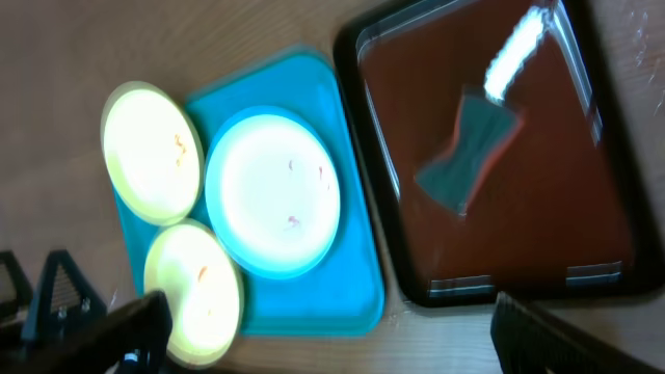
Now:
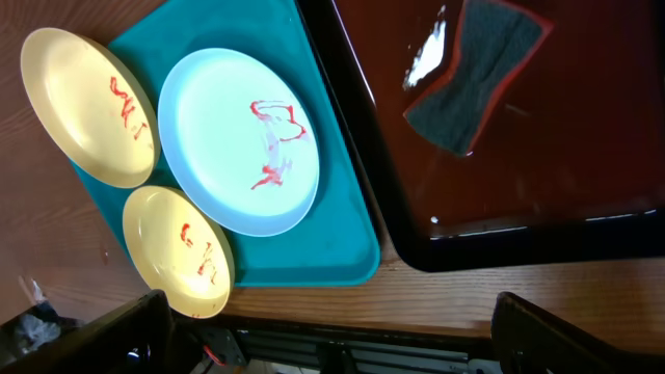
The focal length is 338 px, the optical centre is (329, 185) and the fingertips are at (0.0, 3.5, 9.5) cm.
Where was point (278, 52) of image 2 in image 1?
[318, 123]
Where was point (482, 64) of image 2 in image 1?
[473, 143]
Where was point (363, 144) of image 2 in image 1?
[378, 201]
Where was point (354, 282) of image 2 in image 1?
[357, 332]
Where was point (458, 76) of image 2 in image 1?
[457, 150]
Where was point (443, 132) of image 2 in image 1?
[444, 194]
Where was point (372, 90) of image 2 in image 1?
[391, 156]
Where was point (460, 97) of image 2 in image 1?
[458, 166]
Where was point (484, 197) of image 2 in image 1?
[478, 254]
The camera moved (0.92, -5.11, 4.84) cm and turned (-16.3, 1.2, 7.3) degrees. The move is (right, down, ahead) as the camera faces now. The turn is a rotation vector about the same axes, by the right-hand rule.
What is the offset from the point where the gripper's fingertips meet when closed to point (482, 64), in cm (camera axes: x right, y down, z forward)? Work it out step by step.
Match in image 1: (473, 143)
Lens distortion: small
With the camera's turn undone = (473, 143) rotated by (16.3, -1.2, -7.3) degrees = (464, 20)
Disparity in y = 20 - 64 = -44 px
Pixels from centre = 20 - 185 = -165 px
Depth = (focal length * move down - pixels from centre * move ahead) / disparity = (338 * (-5.11) - (-165) * 4.84) / (-44) = (-1727.18 - (-798.6)) / (-44) = -928.58 / (-44) = 21.1 cm
Right of the camera = (x - centre x) * depth / focal length = (482 - 329) * 21.1 / 338 = 9.6 cm
Down from the camera = (y - centre y) * depth / focal length = (64 - 185) * 21.1 / 338 = -7.6 cm
From the fingertips = (right, down, depth) - fingertips = (9.6, -7.6, 21.1) - (0.0, 3.5, 9.5) = (9.6, -11.1, 11.6) cm
Is that point where the fingertips would close? no
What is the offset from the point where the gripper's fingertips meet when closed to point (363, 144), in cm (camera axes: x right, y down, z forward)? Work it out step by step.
Match in image 1: (378, 201)
Lens distortion: small
With the camera's turn undone = (378, 201) rotated by (16.3, -1.2, -7.3) degrees = (368, 97)
Disparity in y = 97 - 144 = -47 px
Pixels from centre = 97 - 185 = -88 px
Depth = (focal length * move down - pixels from centre * move ahead) / disparity = (338 * (-5.11) - (-88) * 4.84) / (-47) = (-1727.18 - (-425.92)) / (-47) = -1301.26 / (-47) = 27.7 cm
Right of the camera = (x - centre x) * depth / focal length = (363 - 329) * 27.7 / 338 = 2.8 cm
Down from the camera = (y - centre y) * depth / focal length = (144 - 185) * 27.7 / 338 = -3.4 cm
From the fingertips = (right, down, depth) - fingertips = (2.8, -3.4, 27.7) - (0.0, 3.5, 9.5) = (2.8, -6.9, 18.2) cm
Is that point where the fingertips would close? no
